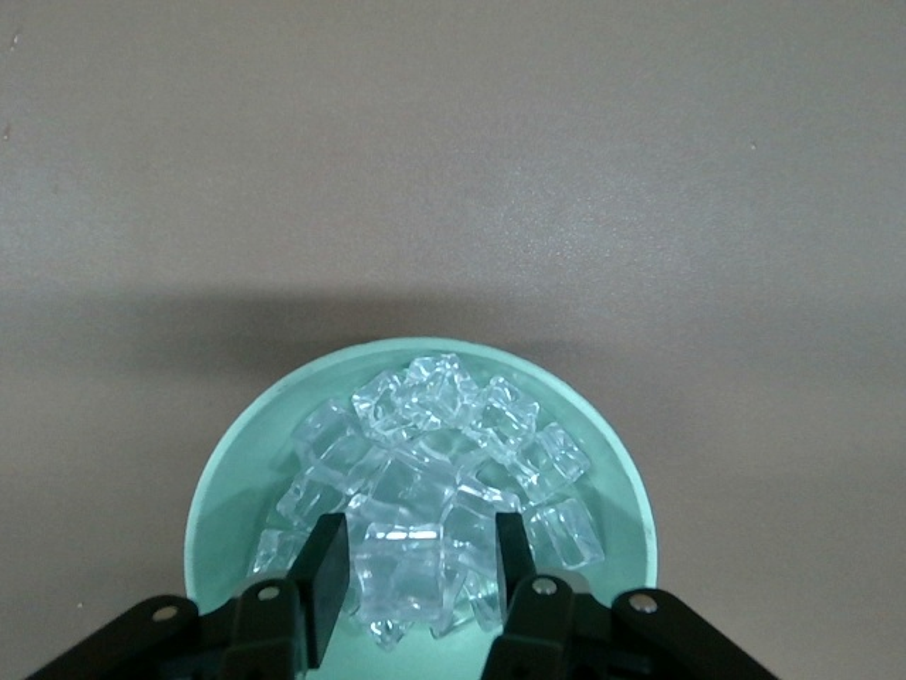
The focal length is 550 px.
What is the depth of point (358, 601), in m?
0.174
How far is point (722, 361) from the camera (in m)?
0.198
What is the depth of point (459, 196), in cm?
19.3
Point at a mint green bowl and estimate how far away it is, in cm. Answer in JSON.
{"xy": [247, 473], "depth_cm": 16.6}
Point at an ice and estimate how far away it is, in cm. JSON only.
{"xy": [552, 461], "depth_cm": 17.3}
